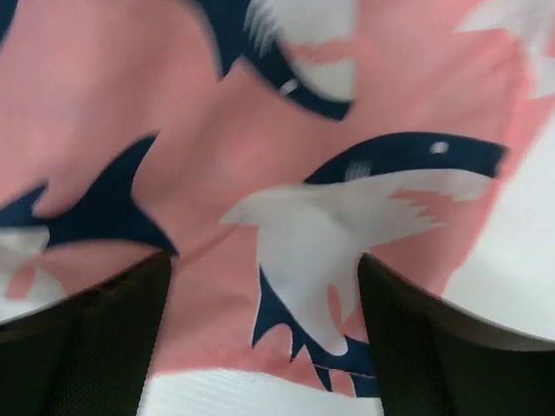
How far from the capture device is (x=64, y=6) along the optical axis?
117 mm

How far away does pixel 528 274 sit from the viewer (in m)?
0.20

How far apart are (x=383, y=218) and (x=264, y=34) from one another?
9.0 centimetres

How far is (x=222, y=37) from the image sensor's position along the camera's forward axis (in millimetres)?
131

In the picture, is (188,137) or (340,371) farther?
(340,371)

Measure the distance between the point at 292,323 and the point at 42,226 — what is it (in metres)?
0.11

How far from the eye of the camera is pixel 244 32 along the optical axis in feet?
0.43

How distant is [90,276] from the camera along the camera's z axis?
0.508 feet

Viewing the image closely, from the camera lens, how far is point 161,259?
135mm

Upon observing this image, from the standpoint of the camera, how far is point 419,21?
0.14 m

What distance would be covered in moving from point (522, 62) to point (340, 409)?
192 mm

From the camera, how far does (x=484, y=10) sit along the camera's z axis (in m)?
0.15

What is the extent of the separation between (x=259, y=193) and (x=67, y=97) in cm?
7.4

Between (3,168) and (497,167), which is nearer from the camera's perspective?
(3,168)

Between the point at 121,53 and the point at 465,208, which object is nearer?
the point at 121,53

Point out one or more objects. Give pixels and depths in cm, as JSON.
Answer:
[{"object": "shorts", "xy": [200, 173], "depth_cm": 14.8}, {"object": "white worktop", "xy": [240, 412], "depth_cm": 20.2}]

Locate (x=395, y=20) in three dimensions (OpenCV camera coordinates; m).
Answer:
(0.043, -0.068, 0.142)

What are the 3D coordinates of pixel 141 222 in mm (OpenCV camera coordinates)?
(-53, 6, 152)
